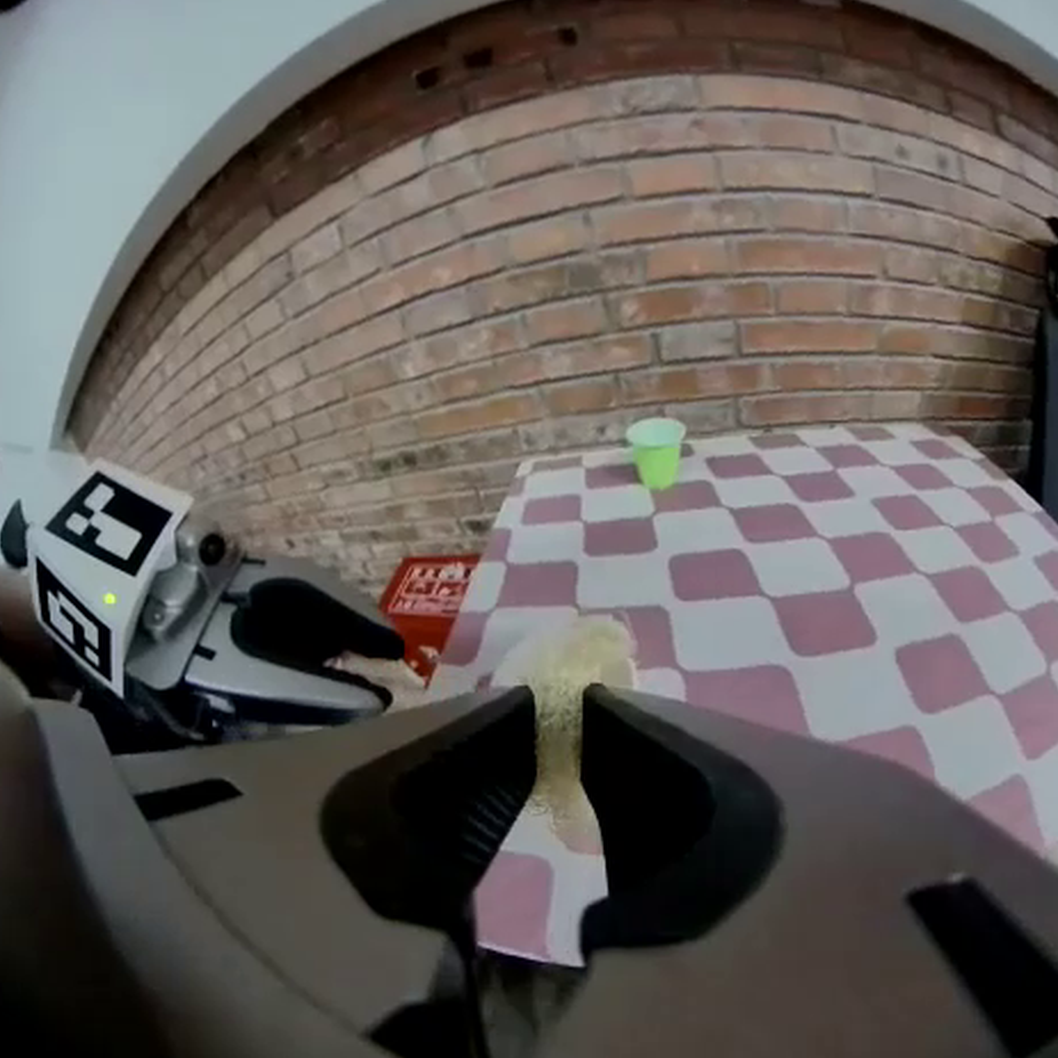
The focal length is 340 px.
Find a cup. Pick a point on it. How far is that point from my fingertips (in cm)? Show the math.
Where the fingertips would meet: pixel (532, 681), depth ~ 10.7 cm
Cup: pixel (654, 439), depth ~ 44.1 cm
Ahead = object depth - fingertip depth = 44.1 - 10.7 = 33.4 cm
Right of the fingertips ~ 13.9 cm
Down from the fingertips ~ -15.7 cm
Distance = sqrt(ahead**2 + right**2 + down**2) = sqrt(33.4**2 + 13.9**2 + (-15.7)**2) = 39.4 cm
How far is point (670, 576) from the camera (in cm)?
35.0
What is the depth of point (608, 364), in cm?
51.3
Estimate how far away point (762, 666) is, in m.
0.251
